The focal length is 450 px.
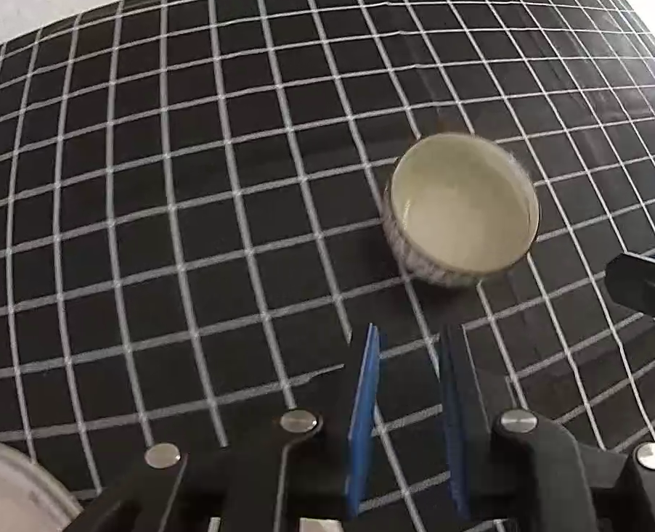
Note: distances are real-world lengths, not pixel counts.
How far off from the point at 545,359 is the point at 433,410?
0.308ft

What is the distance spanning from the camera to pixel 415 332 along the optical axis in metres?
0.298

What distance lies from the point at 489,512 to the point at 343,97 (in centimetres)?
34.3

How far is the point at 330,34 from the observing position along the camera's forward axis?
37.9cm

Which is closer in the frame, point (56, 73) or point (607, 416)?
point (607, 416)

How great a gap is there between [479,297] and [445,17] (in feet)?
0.976

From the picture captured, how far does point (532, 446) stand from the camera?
0.222ft

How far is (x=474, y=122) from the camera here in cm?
35.8

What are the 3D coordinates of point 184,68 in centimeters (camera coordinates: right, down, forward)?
(-13.3, -16.9, 35.5)

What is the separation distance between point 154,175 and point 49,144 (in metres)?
0.116

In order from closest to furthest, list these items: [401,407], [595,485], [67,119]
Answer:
1. [595,485]
2. [401,407]
3. [67,119]

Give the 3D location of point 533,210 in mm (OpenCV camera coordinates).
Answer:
(137, -36, 273)

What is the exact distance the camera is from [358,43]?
0.377m

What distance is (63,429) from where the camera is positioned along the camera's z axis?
0.257m

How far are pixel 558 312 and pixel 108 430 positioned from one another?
33.7 centimetres

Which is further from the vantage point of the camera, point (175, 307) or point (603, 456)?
point (175, 307)

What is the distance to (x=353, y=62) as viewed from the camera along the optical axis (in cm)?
36.9

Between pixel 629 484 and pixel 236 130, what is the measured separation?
34.0cm

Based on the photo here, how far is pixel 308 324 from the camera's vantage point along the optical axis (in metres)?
0.295

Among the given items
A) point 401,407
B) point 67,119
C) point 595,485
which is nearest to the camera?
point 595,485

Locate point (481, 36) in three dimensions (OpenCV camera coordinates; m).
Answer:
(0.154, -0.237, 0.395)

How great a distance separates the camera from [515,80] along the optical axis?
1.244ft

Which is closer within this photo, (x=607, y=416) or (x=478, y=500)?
(x=478, y=500)
